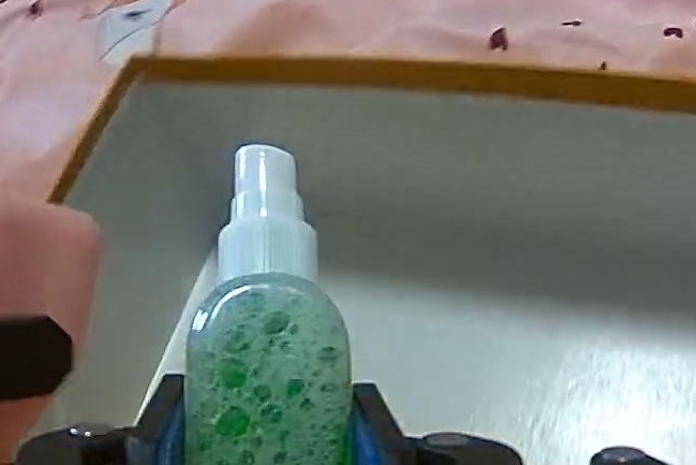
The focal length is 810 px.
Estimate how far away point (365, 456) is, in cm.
11.5
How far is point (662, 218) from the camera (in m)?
0.299
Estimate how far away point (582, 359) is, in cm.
31.3
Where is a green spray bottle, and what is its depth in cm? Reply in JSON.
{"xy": [270, 410], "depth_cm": 12.5}
